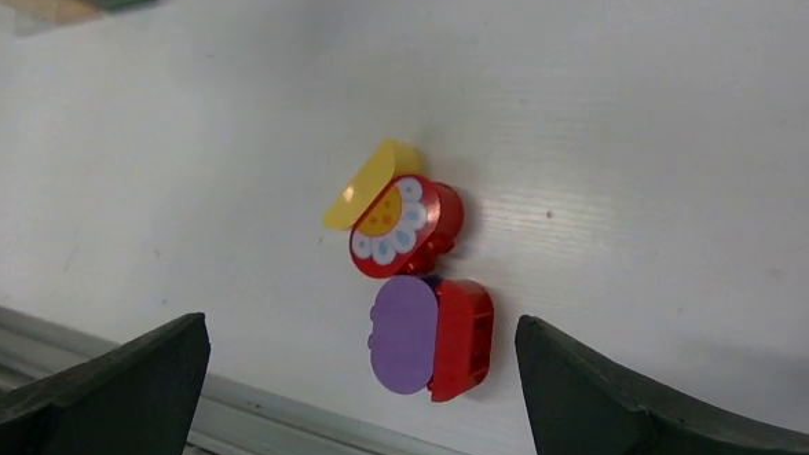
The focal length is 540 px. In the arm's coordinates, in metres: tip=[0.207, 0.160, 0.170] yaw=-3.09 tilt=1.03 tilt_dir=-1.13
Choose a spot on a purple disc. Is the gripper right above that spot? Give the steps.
Purple disc: pixel (406, 308)
Going straight down, the gripper lands at: (533, 307)
Error right in the image ≈ -0.057 m
Error up in the image ≈ 0.000 m
Image right, in the arm's axes = (cos(yaw), sin(yaw)) = (cos(-3.09), sin(-3.09)) = (-0.999, -0.052)
Image up, in the arm's axes = (-sin(yaw), cos(yaw)) = (0.052, -0.999)
Move = error right × image right + error up × image up = -0.057 × (-0.999, -0.052) + 0.000 × (0.052, -0.999) = (0.057, 0.003) m
Target = tip + move = (0.207, 0.160) + (0.057, 0.003) = (0.264, 0.163) m
Distance to move = √(0.057² + 0.003²) = 0.057 m
Lined up (within 0.02 m)? 0.057 ≥ 0.02, so no
